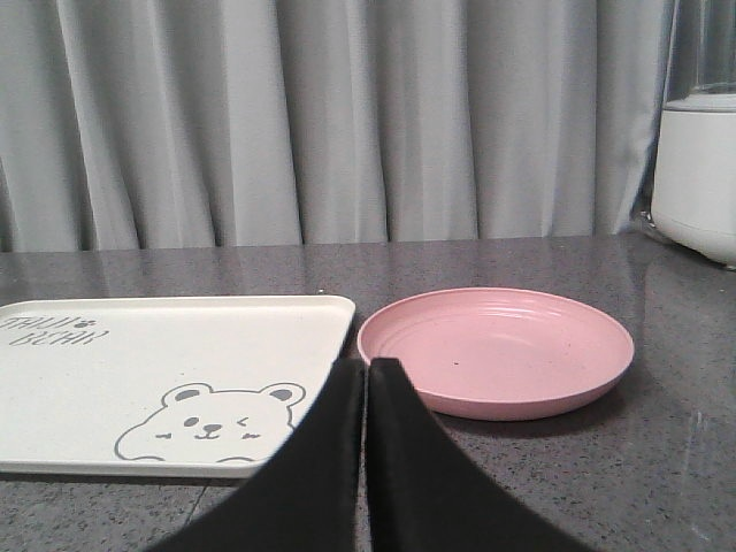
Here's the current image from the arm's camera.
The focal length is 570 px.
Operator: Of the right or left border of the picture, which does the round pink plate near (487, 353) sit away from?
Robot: left
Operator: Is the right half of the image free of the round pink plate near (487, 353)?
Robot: no
